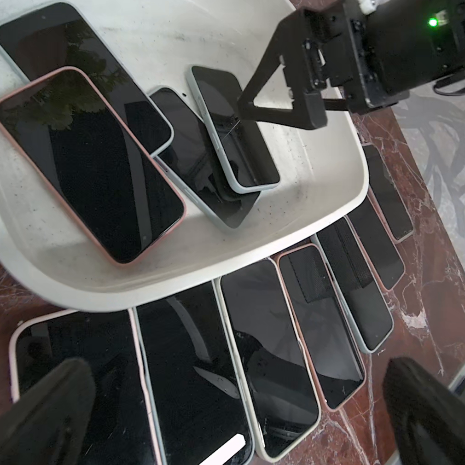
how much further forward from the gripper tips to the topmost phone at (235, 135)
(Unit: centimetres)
26.8 cm

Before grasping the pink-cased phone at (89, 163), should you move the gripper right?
no

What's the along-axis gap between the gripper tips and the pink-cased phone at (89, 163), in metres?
0.163 m

